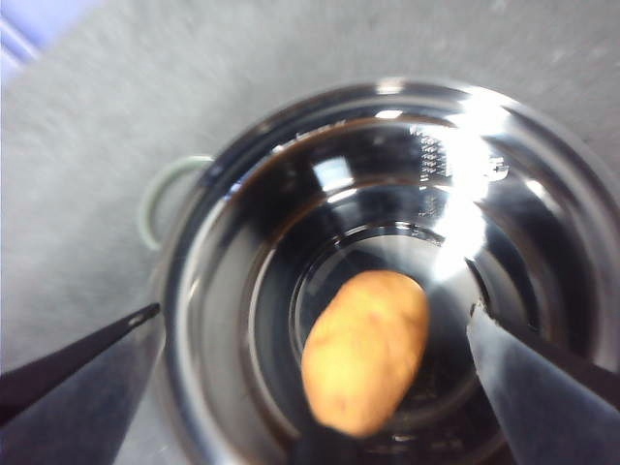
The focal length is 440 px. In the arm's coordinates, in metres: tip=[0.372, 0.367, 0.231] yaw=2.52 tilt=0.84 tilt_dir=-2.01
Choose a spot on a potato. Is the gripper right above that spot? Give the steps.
Potato: pixel (367, 350)
Spot straight below the gripper: (353, 365)
Error right in the image ≈ 0.008 m
Error up in the image ≈ 0.007 m
Image right, in the arm's axes = (cos(yaw), sin(yaw)) = (cos(2.52), sin(2.52)) = (-0.813, 0.582)
Image up, in the arm's axes = (-sin(yaw), cos(yaw)) = (-0.582, -0.813)
Move = error right · image right + error up · image up = 0.008 · (-0.813, 0.582) + 0.007 · (-0.582, -0.813) = (-0.011, -0.001) m
New position = tip + move = (0.372, 0.367) + (-0.011, -0.001) = (0.361, 0.366) m
Distance to move = √((-0.011)² + (-0.001)²) = 0.011 m
Lined up (within 0.02 m)? 0.011 < 0.02, so yes
